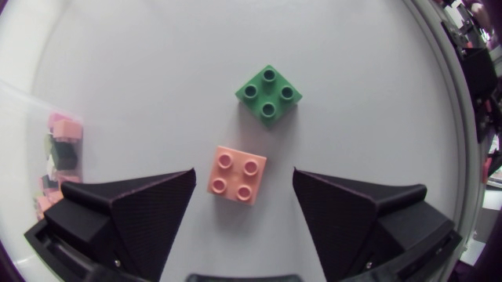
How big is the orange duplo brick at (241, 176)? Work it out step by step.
Actual span ≈ 3.0 cm
Endpoints: (211, 169), (260, 181)
Span in pixels = √((260 - 211)² + (181 - 169)²) = 50 px
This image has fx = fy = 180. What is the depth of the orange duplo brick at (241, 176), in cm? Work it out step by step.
Depth = focal length · actual span / span in pixels = 180 · 3.0 / 50 = 10.8 cm
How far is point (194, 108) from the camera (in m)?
0.135
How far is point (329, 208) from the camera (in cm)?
6.6
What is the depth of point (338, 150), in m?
0.118
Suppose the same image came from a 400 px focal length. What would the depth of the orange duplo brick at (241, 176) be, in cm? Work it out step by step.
Depth = focal length · actual span / span in pixels = 400 · 3.0 / 50 = 24.0 cm
